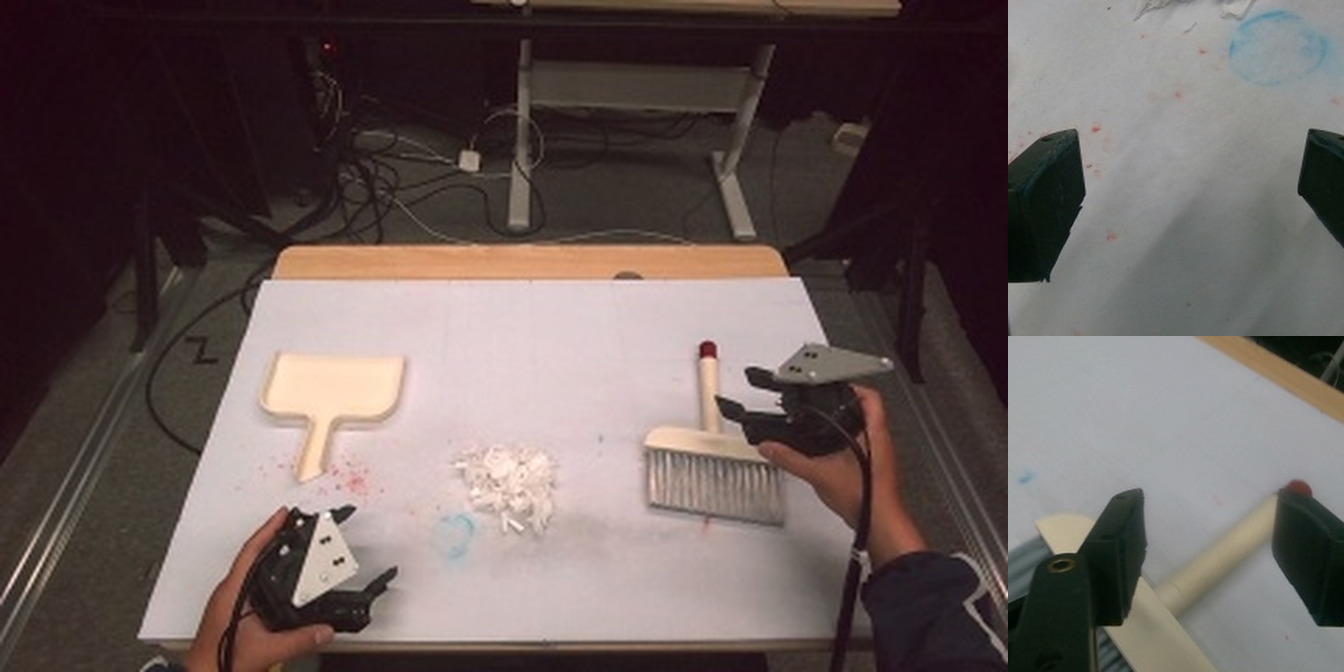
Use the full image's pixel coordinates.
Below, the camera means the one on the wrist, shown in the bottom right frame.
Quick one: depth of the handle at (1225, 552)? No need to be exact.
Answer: 21 centimetres
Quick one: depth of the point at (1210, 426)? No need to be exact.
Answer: 28 centimetres
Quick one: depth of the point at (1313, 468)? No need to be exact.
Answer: 27 centimetres
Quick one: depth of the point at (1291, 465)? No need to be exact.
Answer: 27 centimetres
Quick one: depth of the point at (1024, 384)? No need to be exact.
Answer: 27 centimetres
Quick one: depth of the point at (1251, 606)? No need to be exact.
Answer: 19 centimetres
